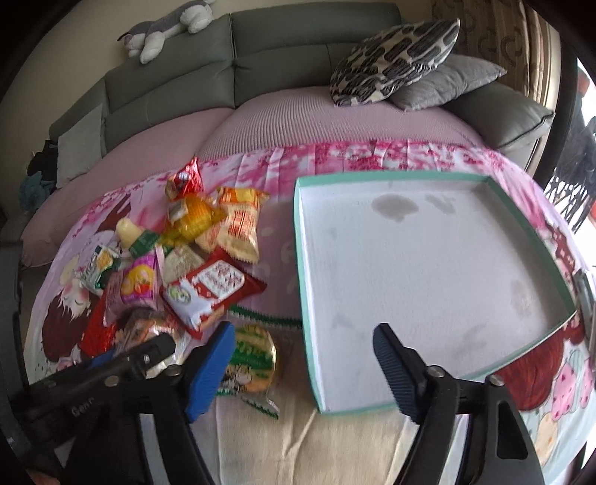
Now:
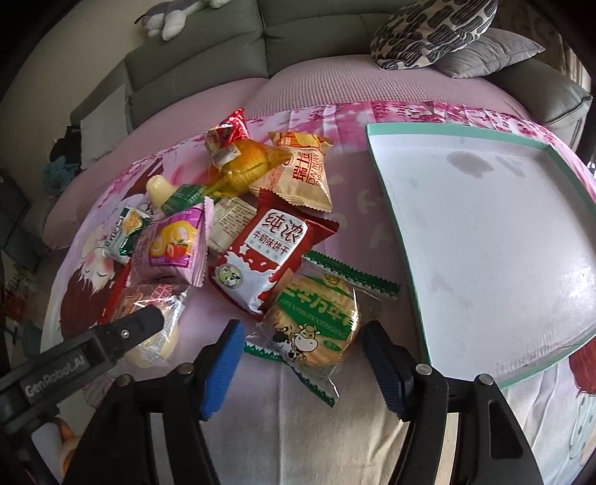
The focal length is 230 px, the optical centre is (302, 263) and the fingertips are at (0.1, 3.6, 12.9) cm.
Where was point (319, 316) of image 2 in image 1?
[248, 357]
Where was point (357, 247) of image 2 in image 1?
[275, 293]
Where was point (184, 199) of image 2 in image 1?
[146, 246]
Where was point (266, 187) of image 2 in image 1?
[207, 241]
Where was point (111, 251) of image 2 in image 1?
[87, 283]
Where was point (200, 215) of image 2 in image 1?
[154, 262]
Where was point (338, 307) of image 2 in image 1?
[259, 347]
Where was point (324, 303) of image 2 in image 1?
[249, 347]
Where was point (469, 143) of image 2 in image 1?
[398, 186]
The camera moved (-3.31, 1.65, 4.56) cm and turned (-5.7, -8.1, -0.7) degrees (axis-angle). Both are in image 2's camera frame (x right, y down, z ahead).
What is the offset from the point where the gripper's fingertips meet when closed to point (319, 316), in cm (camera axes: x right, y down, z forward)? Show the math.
In image 1: (248, 357)
Lens distortion: too large to triangulate
Depth: about 11.7 cm
Right of the camera = (x - centre x) * depth / focal length = (319 - 302) * 11.7 / 230 = 0.9 cm
Down from the camera = (y - centre y) * depth / focal length = (316 - 263) * 11.7 / 230 = 2.7 cm
Offset = (right, down, depth) - fingertips = (0.9, 2.7, 11.7) - (0.1, 3.6, 12.9) = (0.8, -0.9, -1.2) cm
Is that point where the fingertips would close? maybe
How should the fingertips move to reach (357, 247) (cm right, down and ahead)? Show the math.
In image 1: (275, 293)
Lens distortion: small
Corrected for the turn = (275, 293) rotated by (5.7, 8.1, 0.7) degrees = (308, 270)
Disparity in x = 308 - 357 = -49 px
Pixels from centre = 308 - 302 = 6 px
Depth = (focal length * move right - pixels from centre * move ahead) / disparity = (230 * (-3.31) - 6 * 4.56) / (-49) = (-761.3 - 27.36) / (-49) = -788.66 / (-49) = 16.1 cm
Right of the camera = (x - centre x) * depth / focal length = (357 - 302) * 16.1 / 230 = 3.9 cm
Down from the camera = (y - centre y) * depth / focal length = (247 - 263) * 16.1 / 230 = -1.1 cm
Offset = (right, down, depth) - fingertips = (3.9, -1.1, 16.1) - (0.1, 3.6, 12.9) = (3.8, -4.7, 3.2) cm
Is that point where the fingertips would close? no
